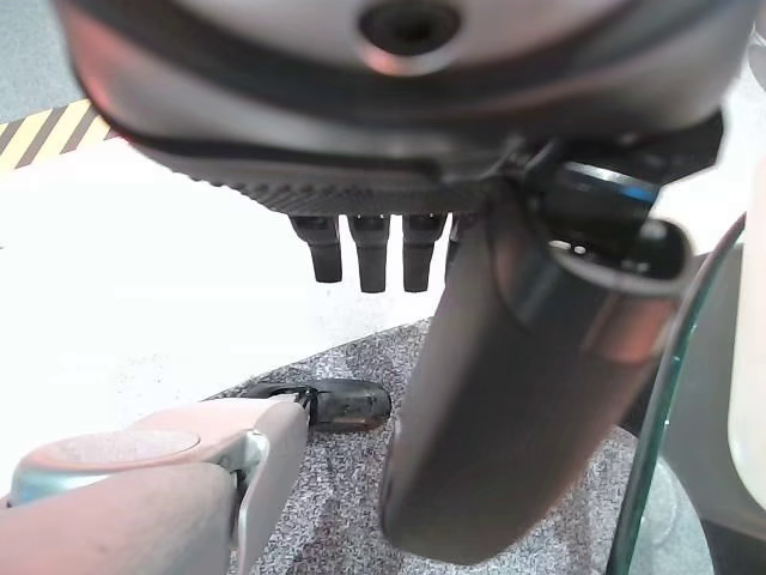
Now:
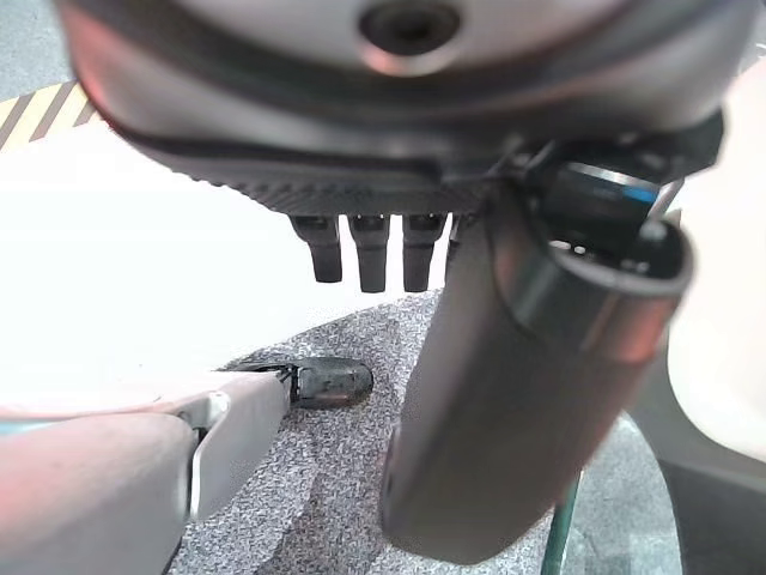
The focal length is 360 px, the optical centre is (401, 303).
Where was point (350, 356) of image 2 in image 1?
[368, 378]
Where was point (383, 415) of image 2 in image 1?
hidden
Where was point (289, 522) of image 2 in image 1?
[300, 550]
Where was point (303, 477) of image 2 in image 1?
[316, 503]
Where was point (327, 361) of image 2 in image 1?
[345, 383]
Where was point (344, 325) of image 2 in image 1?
[363, 346]
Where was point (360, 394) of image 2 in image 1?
[378, 419]
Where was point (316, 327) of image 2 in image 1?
[335, 347]
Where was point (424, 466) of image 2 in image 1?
on the gripper
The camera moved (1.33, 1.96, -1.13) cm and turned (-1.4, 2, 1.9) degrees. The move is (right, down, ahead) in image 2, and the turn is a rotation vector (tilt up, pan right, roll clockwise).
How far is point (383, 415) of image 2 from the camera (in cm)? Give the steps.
Same point in image 1: hidden, so can't triangulate
Estimated depth ≈ 51.7 cm
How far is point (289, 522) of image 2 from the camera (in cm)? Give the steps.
Same point in image 1: (300, 550)
Lens distortion: small
Without the rotation = (300, 550) rotated by (1.4, -2, -1.9) degrees = (296, 543)
Disparity in y = 543 - 522 = 21 px
Pixels from centre = 543 - 303 = 240 px
Depth = (focal length * move down - pixels from centre * move ahead) / disparity = (360 * 1.96 - 240 * (-1.13)) / 21 = (705.6 - (-271.2)) / 21 = 976.8 / 21 = 46.5 cm
